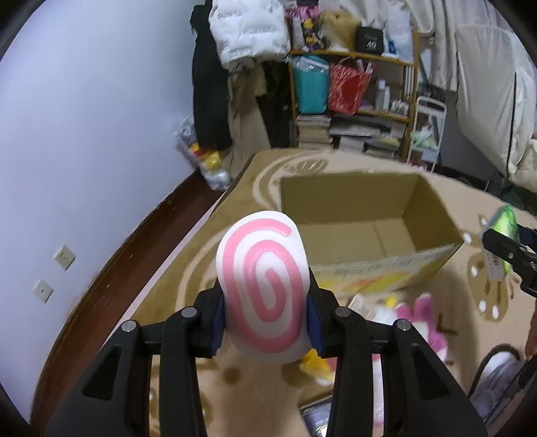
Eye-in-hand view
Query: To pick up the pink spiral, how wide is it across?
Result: 4.2 cm.
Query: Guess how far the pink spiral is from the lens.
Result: 9.2 cm.
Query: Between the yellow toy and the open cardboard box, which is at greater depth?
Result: The open cardboard box.
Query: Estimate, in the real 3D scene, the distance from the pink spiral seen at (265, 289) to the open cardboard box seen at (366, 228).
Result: 30.8 cm.
